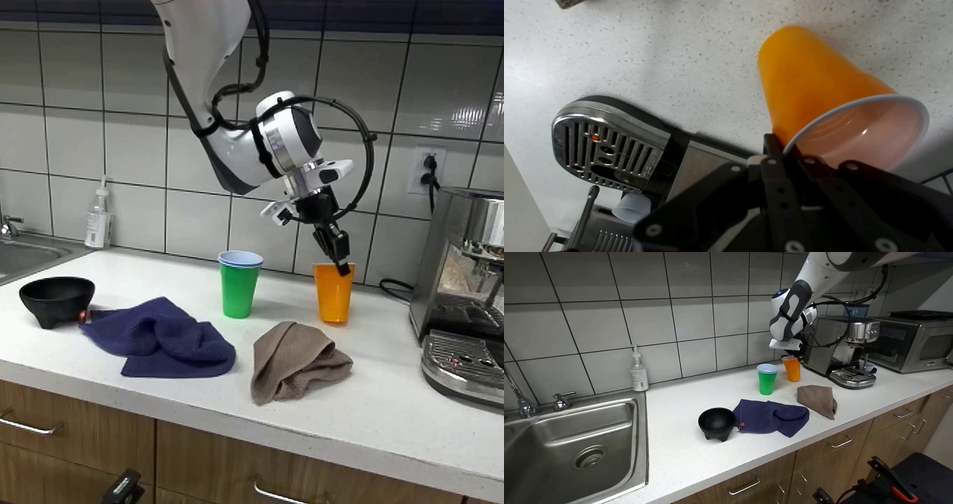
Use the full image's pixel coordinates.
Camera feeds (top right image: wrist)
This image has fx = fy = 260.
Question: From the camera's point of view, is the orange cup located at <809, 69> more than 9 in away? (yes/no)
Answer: No

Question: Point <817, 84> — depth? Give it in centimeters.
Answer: The depth is 14.0 cm.

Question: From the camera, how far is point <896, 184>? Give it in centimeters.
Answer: I'd estimate 10.8 cm.

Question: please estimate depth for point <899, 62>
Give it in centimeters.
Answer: Approximately 23.9 cm.

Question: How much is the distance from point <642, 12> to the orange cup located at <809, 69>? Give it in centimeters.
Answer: Around 16.7 cm.

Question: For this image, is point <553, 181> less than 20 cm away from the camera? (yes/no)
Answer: No

